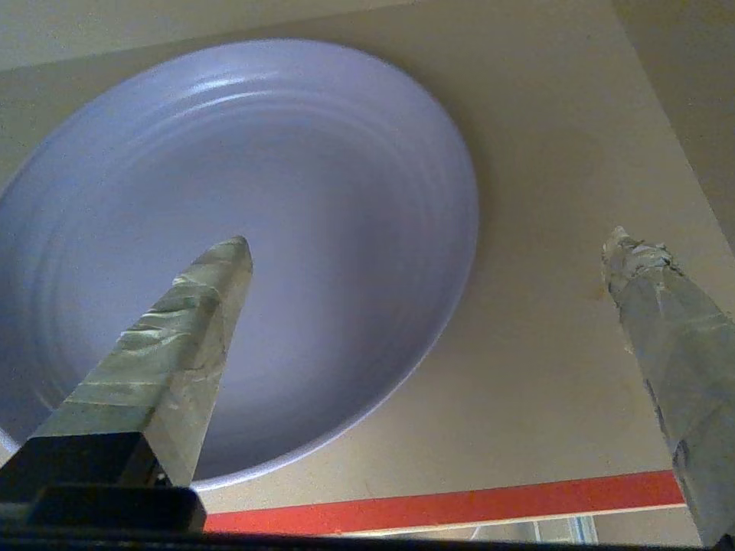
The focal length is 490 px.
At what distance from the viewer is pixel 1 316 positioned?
0.197m

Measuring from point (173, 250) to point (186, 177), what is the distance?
4.1 cm

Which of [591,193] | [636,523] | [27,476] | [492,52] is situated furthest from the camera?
[492,52]

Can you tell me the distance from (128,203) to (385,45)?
0.519 feet

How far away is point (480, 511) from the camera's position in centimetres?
15.2

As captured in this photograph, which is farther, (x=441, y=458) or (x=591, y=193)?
(x=591, y=193)

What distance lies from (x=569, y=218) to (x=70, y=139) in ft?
0.744

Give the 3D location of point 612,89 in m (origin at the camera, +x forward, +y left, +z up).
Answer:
(0.223, -0.115, 0.087)

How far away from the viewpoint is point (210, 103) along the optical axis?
0.828 ft

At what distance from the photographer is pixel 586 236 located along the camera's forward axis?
19.1 centimetres

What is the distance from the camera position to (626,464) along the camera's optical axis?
0.149 meters

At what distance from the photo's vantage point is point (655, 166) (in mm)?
198

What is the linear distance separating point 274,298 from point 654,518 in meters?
0.153

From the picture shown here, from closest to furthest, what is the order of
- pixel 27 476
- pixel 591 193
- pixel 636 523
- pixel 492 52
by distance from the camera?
1. pixel 27 476
2. pixel 636 523
3. pixel 591 193
4. pixel 492 52

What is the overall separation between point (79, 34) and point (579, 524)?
0.356 m

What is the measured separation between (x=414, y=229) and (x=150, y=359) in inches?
5.12

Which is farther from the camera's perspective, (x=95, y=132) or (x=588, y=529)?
(x=95, y=132)

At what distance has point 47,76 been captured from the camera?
1.000 ft

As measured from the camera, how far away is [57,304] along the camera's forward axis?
20.9 cm

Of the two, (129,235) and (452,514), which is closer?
(452,514)

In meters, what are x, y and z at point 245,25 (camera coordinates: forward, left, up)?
(0.293, 0.072, 0.148)

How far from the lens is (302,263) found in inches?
8.19

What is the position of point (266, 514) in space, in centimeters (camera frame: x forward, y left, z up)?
(16.3, 3.3, -7.9)
